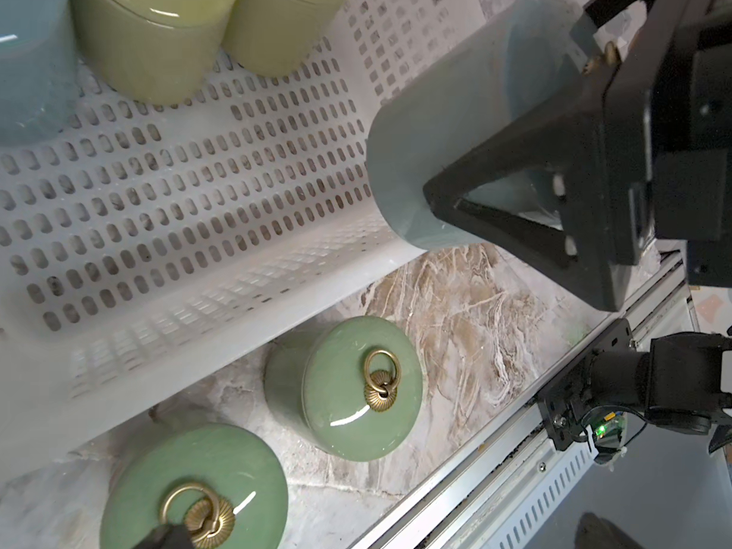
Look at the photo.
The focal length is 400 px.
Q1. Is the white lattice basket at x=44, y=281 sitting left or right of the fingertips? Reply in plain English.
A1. Left for the white lattice basket.

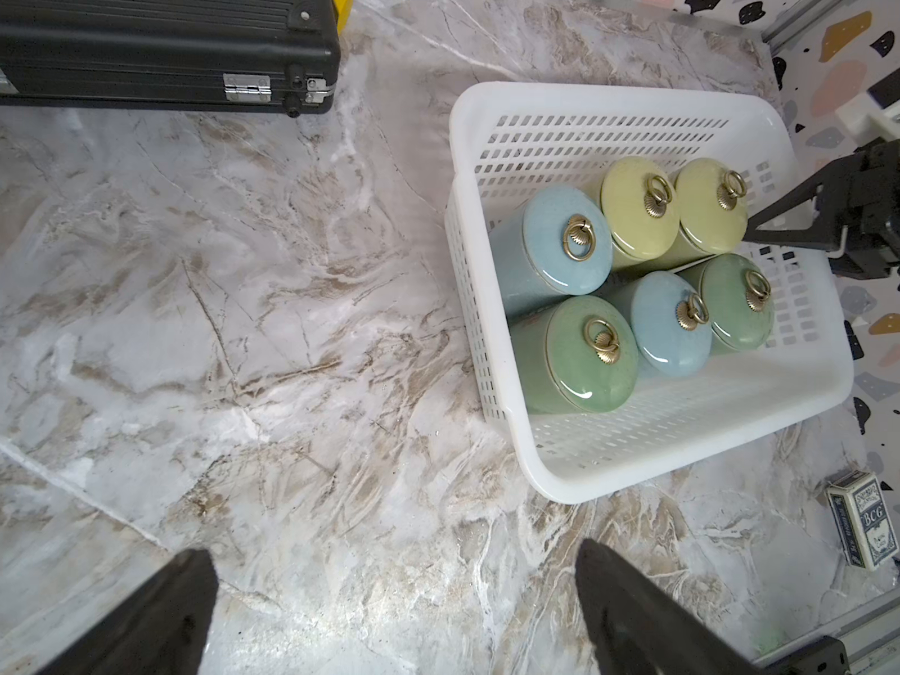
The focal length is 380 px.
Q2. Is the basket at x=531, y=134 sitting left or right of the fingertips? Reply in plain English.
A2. Right for the basket.

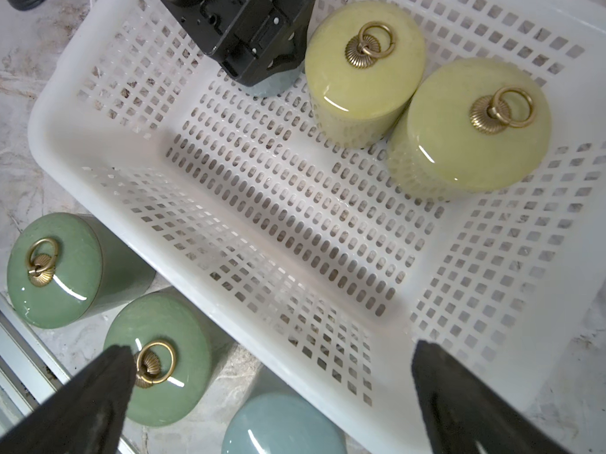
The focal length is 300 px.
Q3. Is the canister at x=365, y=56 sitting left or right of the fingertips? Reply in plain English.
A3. Right for the canister at x=365, y=56.

